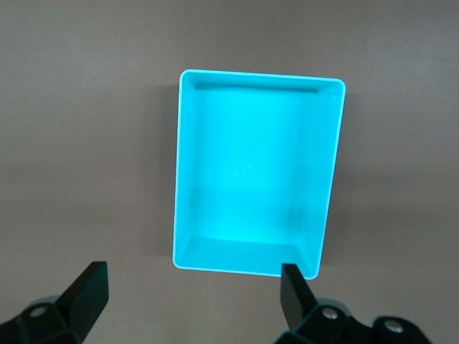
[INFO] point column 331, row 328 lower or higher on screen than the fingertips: lower
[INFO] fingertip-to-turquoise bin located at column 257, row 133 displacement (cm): right 9.0, up 6.7 and forward 38.6
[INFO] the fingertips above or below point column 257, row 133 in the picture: below
